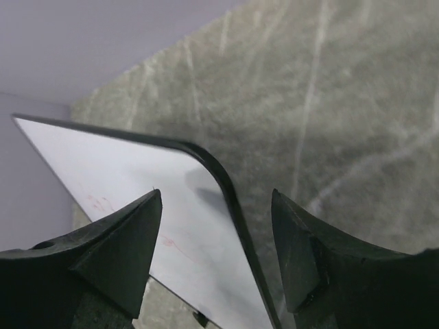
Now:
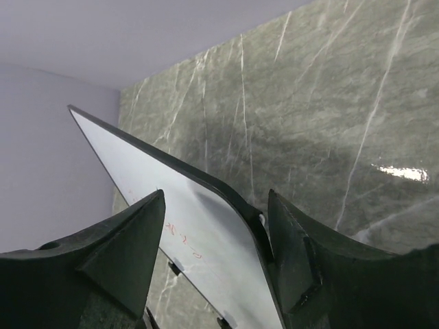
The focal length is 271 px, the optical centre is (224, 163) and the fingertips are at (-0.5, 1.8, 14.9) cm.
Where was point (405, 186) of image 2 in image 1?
[343, 154]
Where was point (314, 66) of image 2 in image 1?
[255, 58]
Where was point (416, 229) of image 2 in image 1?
[358, 189]
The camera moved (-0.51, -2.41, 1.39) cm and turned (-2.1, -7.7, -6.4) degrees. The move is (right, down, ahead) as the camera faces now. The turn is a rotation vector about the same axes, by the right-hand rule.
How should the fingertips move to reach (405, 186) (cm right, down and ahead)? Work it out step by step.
Match in image 1: (343, 154)
Lens distortion: small
With the camera's turn undone = (343, 154) rotated by (2.1, 7.7, 6.4) degrees = (390, 159)
Parallax in y = 159 - 186 = -27 px
Pixels from centre = 159 - 163 = -4 px
Depth = (focal length * move down - pixels from centre * move ahead) / parallax = (271 * (-2.41) - (-4) * 1.39) / (-27) = (-653.11 - (-5.56)) / (-27) = -647.55 / (-27) = 24.0 cm
Right of the camera ~ 16.2 cm
Down from the camera ~ 2.1 cm
From the fingertips = (right, down, depth) - fingertips = (16.2, 2.1, 24.0) - (-0.5, 1.8, 14.9) = (16.7, 0.3, 9.1) cm
Is that point where the fingertips would close? no
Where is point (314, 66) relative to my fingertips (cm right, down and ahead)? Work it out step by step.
Match in image 1: (255, 58)
Lens distortion: small
With the camera's turn undone = (255, 58) rotated by (2.1, 7.7, 6.4) degrees = (306, 50)
Parallax in y = 50 - 66 = -16 px
Pixels from centre = 50 - 163 = -113 px
Depth = (focal length * move down - pixels from centre * move ahead) / parallax = (271 * (-2.41) - (-113) * 1.39) / (-16) = (-653.11 - (-157.07)) / (-16) = -496.04 / (-16) = 31.0 cm
Right of the camera = (x - centre x) * depth / focal length = (314 - 224) * 31.0 / 271 = 10.3 cm
Down from the camera = (y - centre y) * depth / focal length = (66 - 163) * 31.0 / 271 = -11.1 cm
From the fingertips = (right, down, depth) - fingertips = (10.3, -11.1, 31.0) - (-0.5, 1.8, 14.9) = (10.8, -12.9, 16.1) cm
Is that point where the fingertips would close? no
